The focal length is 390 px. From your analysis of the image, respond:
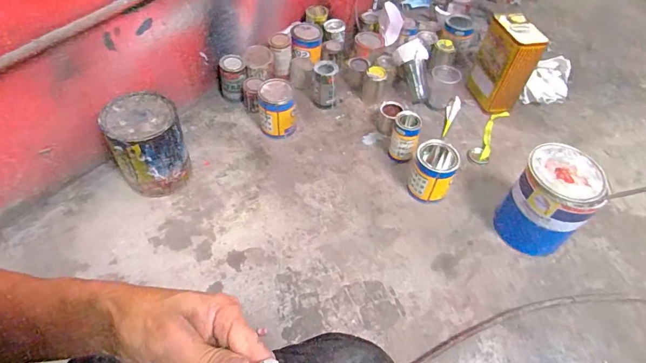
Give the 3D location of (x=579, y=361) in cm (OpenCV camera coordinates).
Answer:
(51.7, 36.3, 78.7)

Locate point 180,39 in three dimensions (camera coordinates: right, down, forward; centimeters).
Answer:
(-36.7, -36.5, 100.0)

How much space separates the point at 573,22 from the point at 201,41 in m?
1.494

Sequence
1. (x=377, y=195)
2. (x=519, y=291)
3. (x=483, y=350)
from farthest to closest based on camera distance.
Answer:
(x=377, y=195), (x=519, y=291), (x=483, y=350)

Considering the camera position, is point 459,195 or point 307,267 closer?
point 307,267

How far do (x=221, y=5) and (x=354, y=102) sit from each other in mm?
471

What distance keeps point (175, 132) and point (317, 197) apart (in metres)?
0.374

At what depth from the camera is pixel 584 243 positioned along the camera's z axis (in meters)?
0.953

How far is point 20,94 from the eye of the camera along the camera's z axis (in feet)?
2.479

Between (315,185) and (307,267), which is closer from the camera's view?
(307,267)

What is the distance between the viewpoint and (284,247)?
3.008 ft

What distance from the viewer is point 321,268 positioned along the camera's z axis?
2.904 ft

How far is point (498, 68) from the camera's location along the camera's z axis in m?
1.179

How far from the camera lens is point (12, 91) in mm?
742

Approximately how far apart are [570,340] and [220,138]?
976 millimetres

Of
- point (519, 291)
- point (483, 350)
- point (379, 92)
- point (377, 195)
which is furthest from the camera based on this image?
point (379, 92)

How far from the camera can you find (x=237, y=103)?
1175 millimetres

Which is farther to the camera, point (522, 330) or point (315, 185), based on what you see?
point (315, 185)

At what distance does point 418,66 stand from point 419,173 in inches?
16.63

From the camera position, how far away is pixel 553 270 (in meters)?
0.901

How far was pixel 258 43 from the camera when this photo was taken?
1.200 meters

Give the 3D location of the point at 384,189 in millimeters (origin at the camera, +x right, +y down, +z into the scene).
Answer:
(163, 21, 1025)

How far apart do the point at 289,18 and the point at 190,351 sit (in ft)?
4.192
